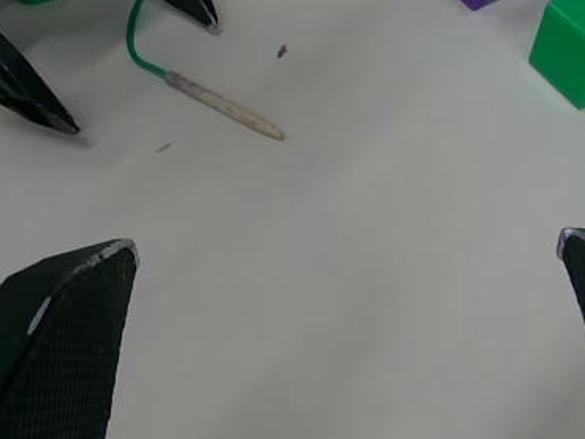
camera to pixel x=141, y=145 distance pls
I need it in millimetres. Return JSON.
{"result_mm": 227}

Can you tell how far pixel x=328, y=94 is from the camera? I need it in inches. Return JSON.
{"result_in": 9.3}

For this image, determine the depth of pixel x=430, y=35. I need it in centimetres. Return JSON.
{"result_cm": 25.5}

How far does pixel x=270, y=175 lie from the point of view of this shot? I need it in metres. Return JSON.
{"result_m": 0.217}

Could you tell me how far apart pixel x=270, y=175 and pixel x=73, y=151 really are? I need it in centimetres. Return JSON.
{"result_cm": 7.4}

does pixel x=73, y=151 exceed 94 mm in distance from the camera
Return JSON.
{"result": true}

